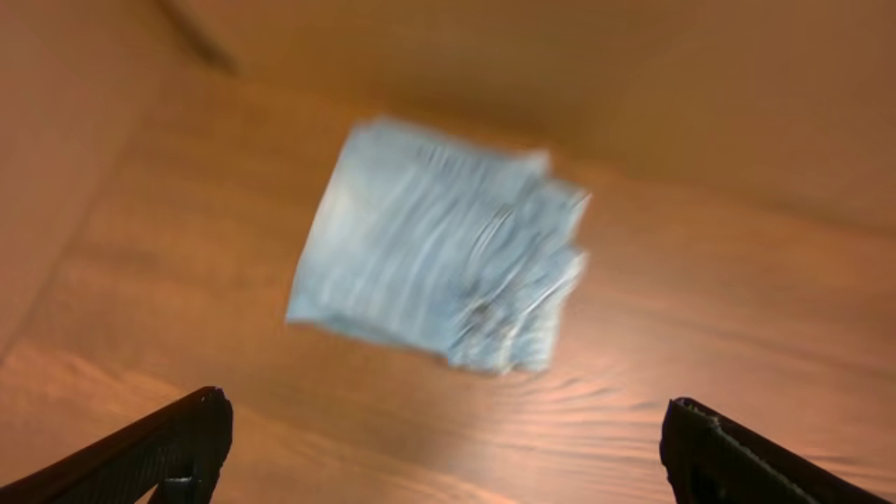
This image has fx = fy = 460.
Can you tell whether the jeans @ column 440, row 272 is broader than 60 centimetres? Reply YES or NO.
NO
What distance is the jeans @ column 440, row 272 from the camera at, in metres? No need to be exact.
I'd estimate 0.47 metres.
